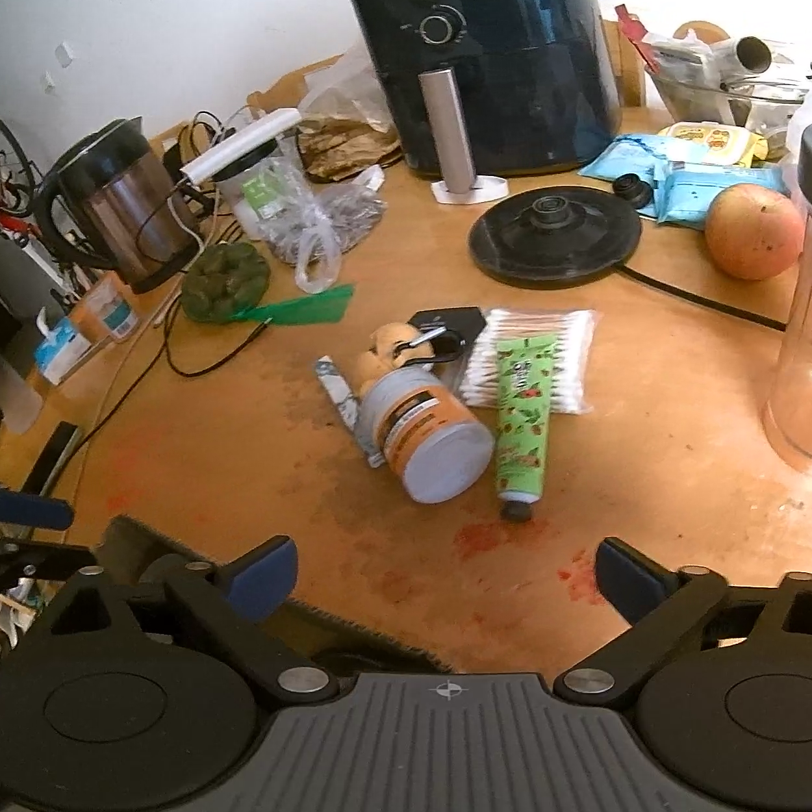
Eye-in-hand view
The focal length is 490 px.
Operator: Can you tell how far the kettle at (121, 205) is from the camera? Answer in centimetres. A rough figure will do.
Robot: 43cm
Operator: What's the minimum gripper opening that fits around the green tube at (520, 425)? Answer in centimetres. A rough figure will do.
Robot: 3cm
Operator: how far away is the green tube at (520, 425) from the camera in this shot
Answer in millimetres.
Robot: 246mm
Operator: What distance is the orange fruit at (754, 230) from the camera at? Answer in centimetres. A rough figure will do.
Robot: 26cm
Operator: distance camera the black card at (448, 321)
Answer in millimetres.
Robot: 322mm
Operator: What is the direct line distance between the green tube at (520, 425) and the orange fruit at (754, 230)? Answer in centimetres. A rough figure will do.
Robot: 21cm
